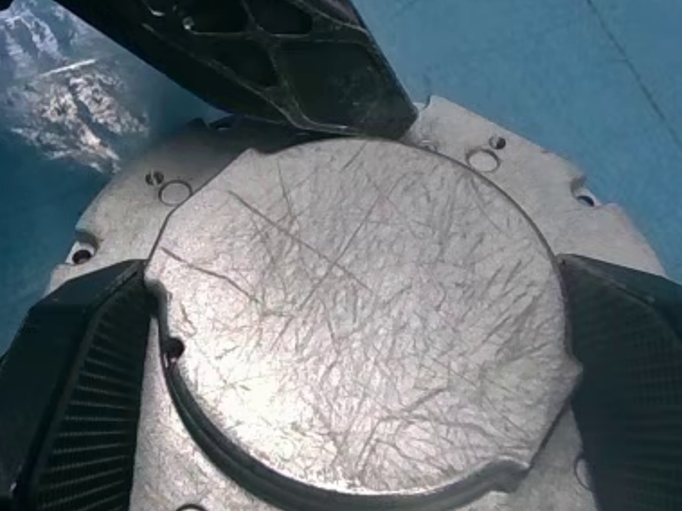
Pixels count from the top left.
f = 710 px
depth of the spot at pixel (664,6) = 8.0 in
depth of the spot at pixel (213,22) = 4.1 in
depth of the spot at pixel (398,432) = 3.5 in
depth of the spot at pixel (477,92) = 7.1 in
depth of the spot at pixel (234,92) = 4.4 in
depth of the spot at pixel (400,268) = 4.0 in
